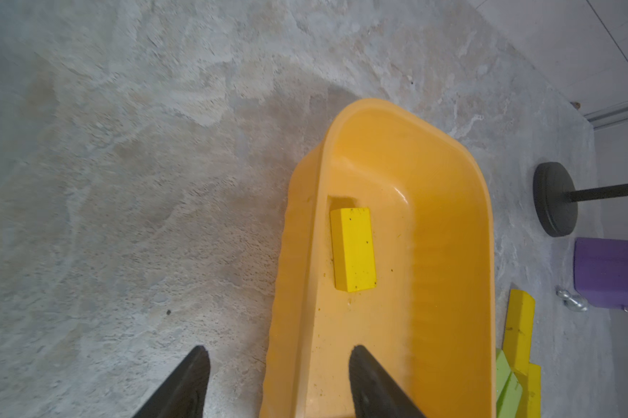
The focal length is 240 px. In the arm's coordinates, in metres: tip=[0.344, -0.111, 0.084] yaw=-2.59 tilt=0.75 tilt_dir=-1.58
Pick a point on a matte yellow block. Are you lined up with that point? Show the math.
Matte yellow block: pixel (526, 407)
Spot straight below the gripper: (232, 314)
Offset right in the picture ≈ 0.330 m
Offset up in the picture ≈ -0.123 m
Picture right, in the arm's axes = (cos(yaw), sin(yaw)) = (cos(-2.59), sin(-2.59)) = (-0.852, -0.524)
Picture up, in the arm's axes = (-sin(yaw), cos(yaw)) = (0.524, -0.852)
Move = offset right * picture right + offset up * picture up = 0.330 * (-0.852, -0.524) + (-0.123) * (0.524, -0.852) = (-0.346, -0.068) m
Goal = tip + move = (0.344, -0.111) + (-0.346, -0.068) = (-0.002, -0.179) m
Length of the move = sqrt((-0.346)^2 + (-0.068)^2) = 0.353 m
Lined up (within 0.02 m)? 0.353 >= 0.02, so no
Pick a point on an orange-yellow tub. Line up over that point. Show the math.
Orange-yellow tub: pixel (387, 163)
Spot straight below the gripper: (232, 314)
Offset right in the picture ≈ 0.129 m
Offset up in the picture ≈ 0.108 m
Picture right, in the arm's axes = (cos(yaw), sin(yaw)) = (cos(-2.59), sin(-2.59)) = (-0.852, -0.524)
Picture up, in the arm's axes = (-sin(yaw), cos(yaw)) = (0.524, -0.852)
Move = offset right * picture right + offset up * picture up = 0.129 * (-0.852, -0.524) + 0.108 * (0.524, -0.852) = (-0.053, -0.160) m
Goal = tip + move = (0.344, -0.111) + (-0.053, -0.160) = (0.291, -0.271) m
Length of the move = sqrt((-0.053)^2 + (-0.160)^2) = 0.169 m
Already lined up (within 0.02 m)? 0.169 >= 0.02, so no
